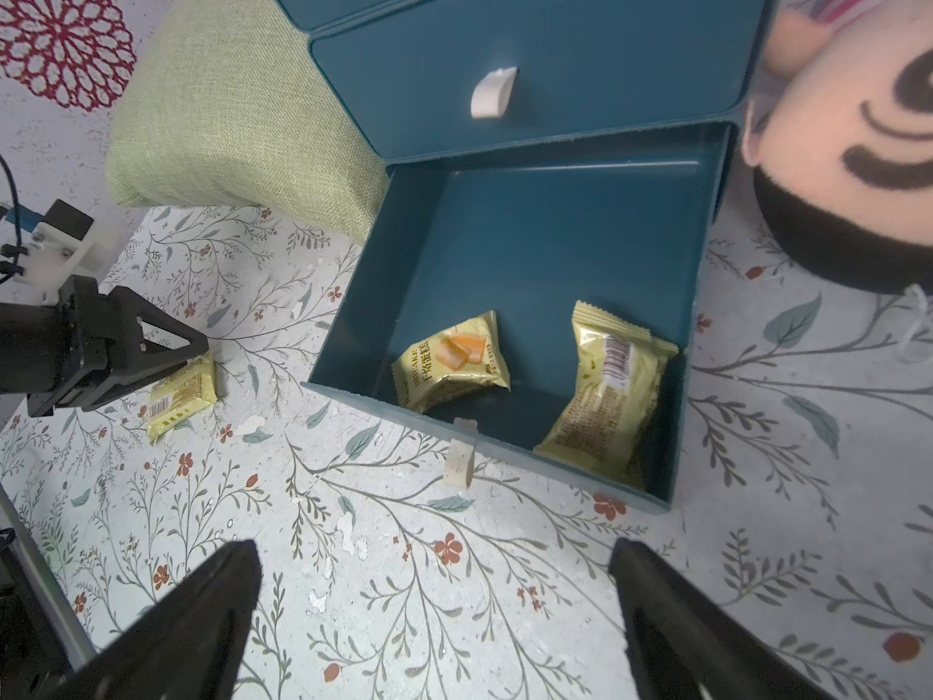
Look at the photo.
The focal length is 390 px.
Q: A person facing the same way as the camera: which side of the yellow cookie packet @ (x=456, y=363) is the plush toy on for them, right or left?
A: Right.
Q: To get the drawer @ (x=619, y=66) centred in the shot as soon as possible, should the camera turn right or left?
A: Right.
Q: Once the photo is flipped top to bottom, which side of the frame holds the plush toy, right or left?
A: Right.
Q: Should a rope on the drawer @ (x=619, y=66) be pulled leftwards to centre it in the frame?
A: Yes.
